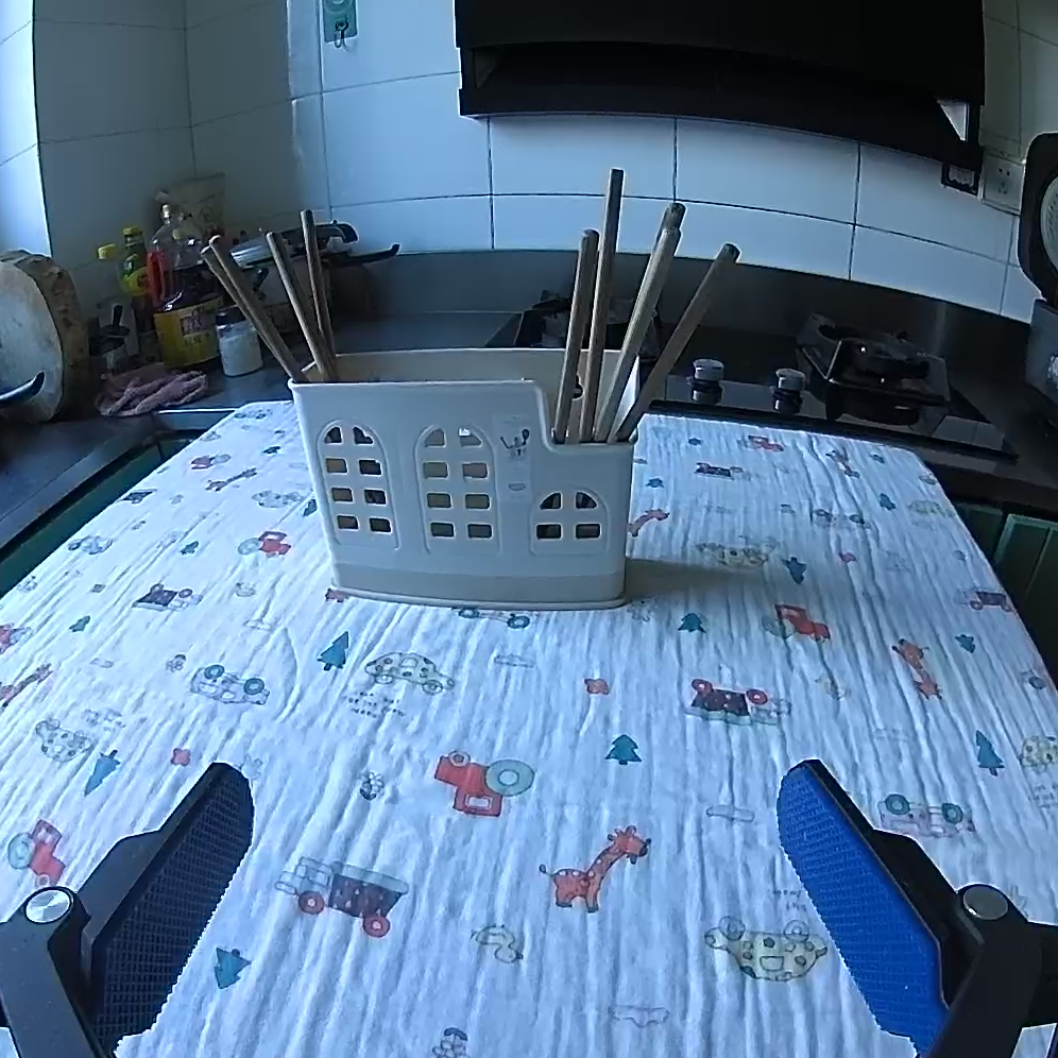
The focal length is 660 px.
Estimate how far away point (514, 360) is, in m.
0.38
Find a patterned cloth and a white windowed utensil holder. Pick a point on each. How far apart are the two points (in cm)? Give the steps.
Patterned cloth: at (514, 972), depth ≈ 21.8 cm
White windowed utensil holder: at (449, 498), depth ≈ 36.7 cm
Offset in the image plane ≈ 19.9 cm
Depth offset = 36.7 − 21.8 = 14.9 cm
Distance = √(offset in the image plane² + depth offset²) = √(19.9² + 14.9²) = 24.9 cm
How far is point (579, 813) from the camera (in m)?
0.28
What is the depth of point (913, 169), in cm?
81.1
